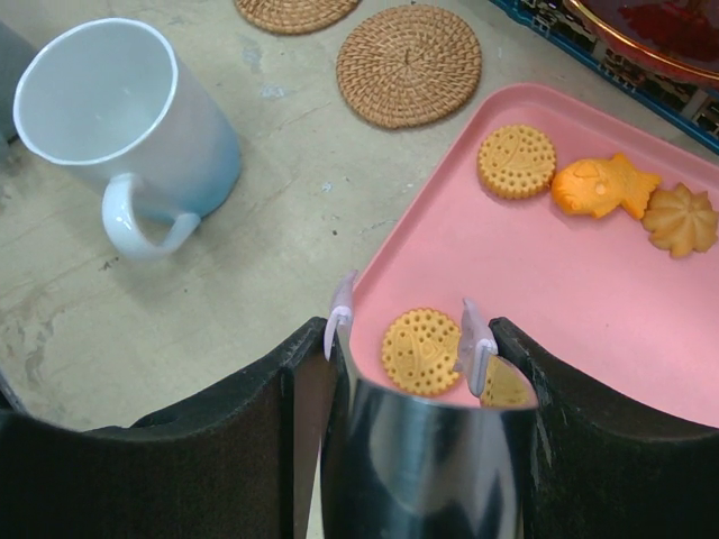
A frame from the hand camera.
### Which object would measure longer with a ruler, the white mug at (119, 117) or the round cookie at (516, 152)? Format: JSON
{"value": "white mug"}

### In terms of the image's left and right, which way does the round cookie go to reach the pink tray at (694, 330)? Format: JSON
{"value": "right"}

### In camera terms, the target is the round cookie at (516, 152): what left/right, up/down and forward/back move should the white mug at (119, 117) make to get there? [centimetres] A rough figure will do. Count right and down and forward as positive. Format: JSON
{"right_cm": 24, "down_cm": 2, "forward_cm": 1}

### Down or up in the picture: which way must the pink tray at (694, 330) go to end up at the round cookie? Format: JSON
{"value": "up"}

